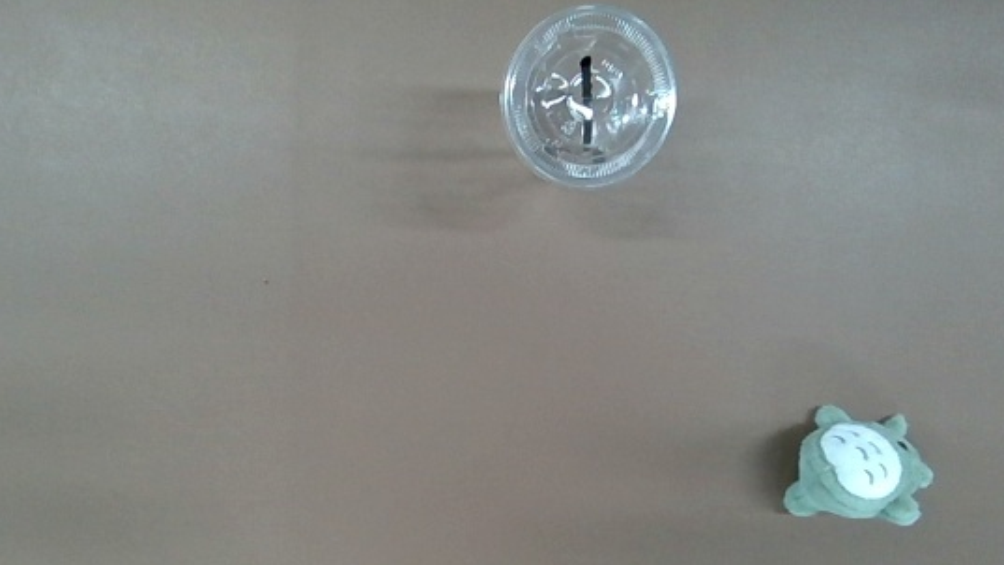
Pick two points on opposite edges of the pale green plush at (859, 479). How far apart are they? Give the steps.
Physical size ≈ 7.3 cm
Endpoints: (854, 517), (867, 423)
Size in the image = √((867 − 854)² + (517 − 423)²) = 95 px
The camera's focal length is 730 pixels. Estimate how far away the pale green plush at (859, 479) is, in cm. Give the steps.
Depth = focal length × physical size / size in the image = 730 × 7.3 / 95 = 56.1 cm
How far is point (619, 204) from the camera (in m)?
0.560
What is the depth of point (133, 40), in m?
0.530
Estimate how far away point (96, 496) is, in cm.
60.6
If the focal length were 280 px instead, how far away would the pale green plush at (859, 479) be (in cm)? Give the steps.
Depth = focal length × physical size / size in the image = 280 × 7.3 / 95 = 21.5 cm
